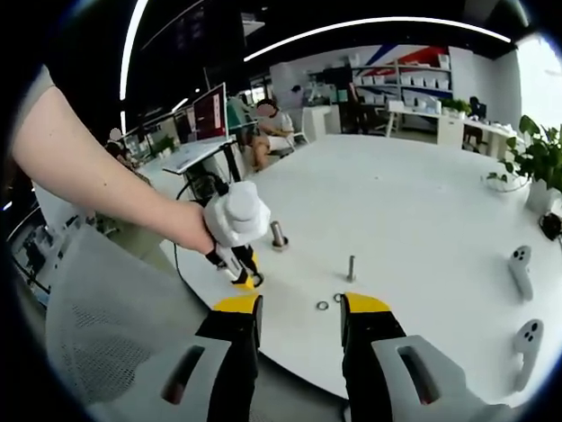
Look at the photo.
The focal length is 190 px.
Q1. which one is more distant the spot at (407,148) or the spot at (404,79)
Use a full sentence.
A1. Of the spot at (407,148) and the spot at (404,79), the more remote from the camera is the spot at (404,79).

Q2. How big is the depth gap between the spot at (384,101) and the spot at (343,76)? Use a full sentence.
A2. Compared with the spot at (343,76), the spot at (384,101) is farther from the lens by 2.8 ft.

Q3. Measured from the camera, is the spot at (347,107) farther than the spot at (200,212)?
A3. Yes

Q4. is the camera less than 0.8 ft away from the spot at (370,237)
A4. No

